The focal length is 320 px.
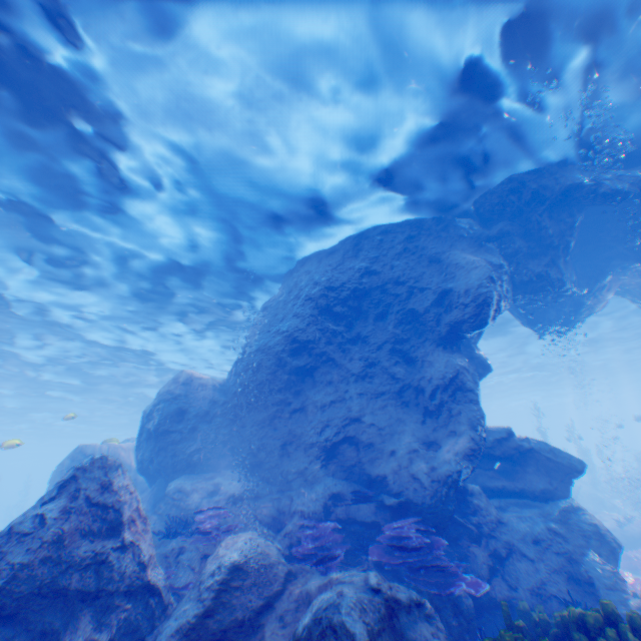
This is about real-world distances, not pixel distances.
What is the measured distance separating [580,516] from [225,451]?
10.6 metres

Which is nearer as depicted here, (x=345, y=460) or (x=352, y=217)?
(x=345, y=460)

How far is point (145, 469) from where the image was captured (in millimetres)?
11836

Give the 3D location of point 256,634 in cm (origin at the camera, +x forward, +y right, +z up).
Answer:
(552, -109, -540)

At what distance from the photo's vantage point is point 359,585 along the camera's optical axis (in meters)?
5.12

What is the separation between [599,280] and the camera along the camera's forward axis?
1305 cm

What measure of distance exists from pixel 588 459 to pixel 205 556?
37.0 m

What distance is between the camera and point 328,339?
1145cm

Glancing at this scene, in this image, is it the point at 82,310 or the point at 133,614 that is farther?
the point at 82,310

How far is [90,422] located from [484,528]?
1839 inches

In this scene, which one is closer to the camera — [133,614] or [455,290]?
[133,614]

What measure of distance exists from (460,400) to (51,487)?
1543cm

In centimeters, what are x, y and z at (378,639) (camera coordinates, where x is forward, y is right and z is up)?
(448, 81, -446)

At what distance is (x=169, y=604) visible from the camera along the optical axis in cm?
594

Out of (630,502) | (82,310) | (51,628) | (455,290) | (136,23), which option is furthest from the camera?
(630,502)

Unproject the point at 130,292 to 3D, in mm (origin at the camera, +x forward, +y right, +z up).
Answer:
(14938, -8846, 1284)

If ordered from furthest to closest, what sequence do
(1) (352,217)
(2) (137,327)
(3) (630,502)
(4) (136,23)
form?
1. (3) (630,502)
2. (2) (137,327)
3. (1) (352,217)
4. (4) (136,23)

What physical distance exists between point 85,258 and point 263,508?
11.3 m

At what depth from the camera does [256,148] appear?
897 cm

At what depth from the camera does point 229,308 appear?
56.2ft

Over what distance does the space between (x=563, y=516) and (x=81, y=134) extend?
16.4 metres

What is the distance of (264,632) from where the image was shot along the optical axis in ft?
18.0

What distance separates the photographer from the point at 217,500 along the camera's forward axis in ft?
30.9
